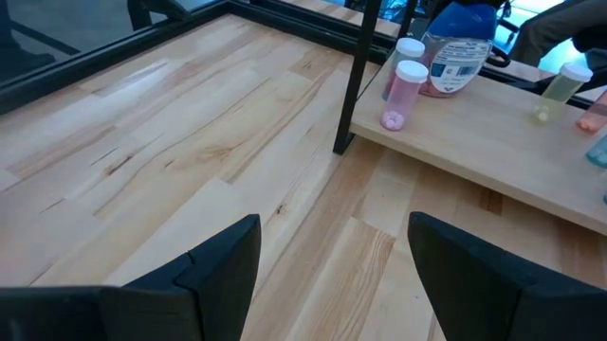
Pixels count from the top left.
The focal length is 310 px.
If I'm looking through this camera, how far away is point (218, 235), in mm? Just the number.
86
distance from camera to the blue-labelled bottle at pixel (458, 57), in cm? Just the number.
31.3
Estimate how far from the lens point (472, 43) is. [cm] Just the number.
30.4
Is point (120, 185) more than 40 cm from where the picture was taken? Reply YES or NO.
NO
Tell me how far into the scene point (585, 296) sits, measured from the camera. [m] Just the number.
0.045
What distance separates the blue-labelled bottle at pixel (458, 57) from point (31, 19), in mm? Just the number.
2861
